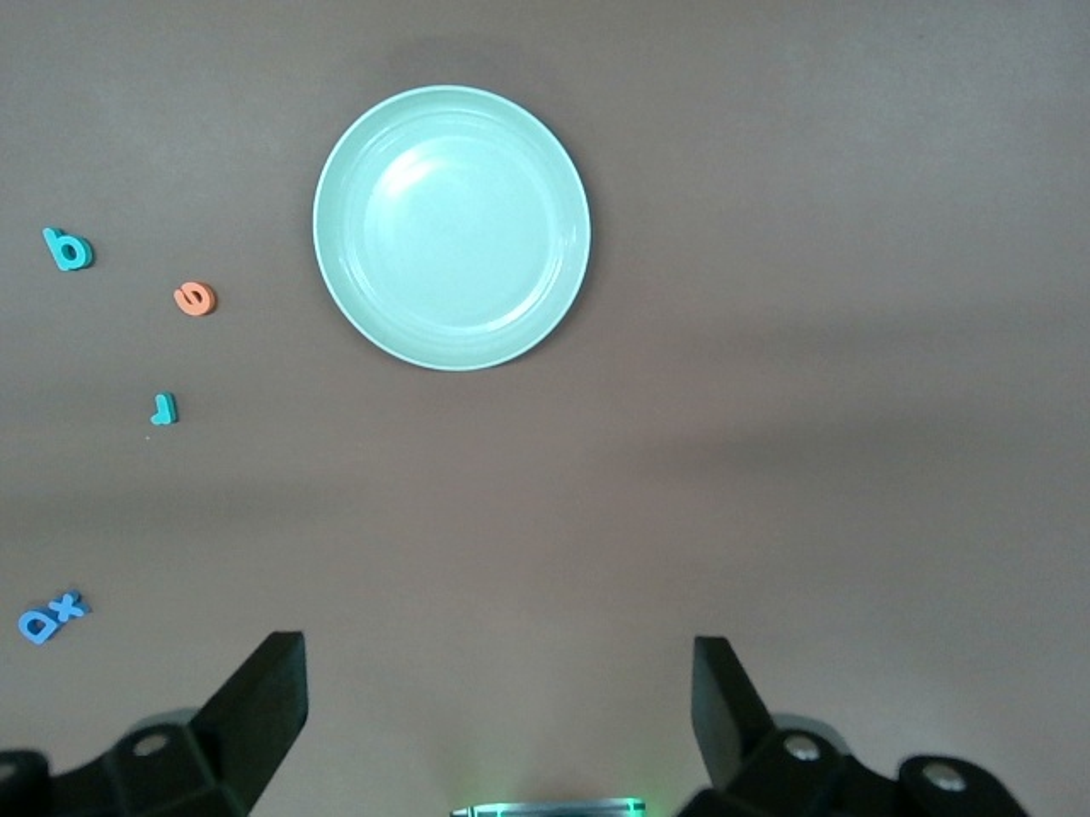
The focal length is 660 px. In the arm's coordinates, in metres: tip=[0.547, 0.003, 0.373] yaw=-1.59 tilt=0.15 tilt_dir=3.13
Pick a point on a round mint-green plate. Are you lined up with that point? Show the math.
Round mint-green plate: at (452, 213)
Where the gripper would land: (530, 360)
Offset right in the picture ≈ -0.056 m
Offset up in the picture ≈ 0.113 m
Picture right, in the arm's axes = (cos(yaw), sin(yaw)) = (cos(-1.59), sin(-1.59)) = (-0.019, -1.000)
Picture up, in the arm's axes = (-sin(yaw), cos(yaw)) = (1.000, -0.019)
Move = offset right × picture right + offset up × picture up = -0.056 × (-0.019, -1.000) + 0.113 × (1.000, -0.019) = (0.114, 0.054) m
Target = tip + move = (0.547, 0.003) + (0.114, 0.054) = (0.661, 0.057) m
Length of the move = √(0.114² + 0.054²) = 0.126 m
Lined up (within 0.02 m)? 0.126 ≥ 0.02, so no
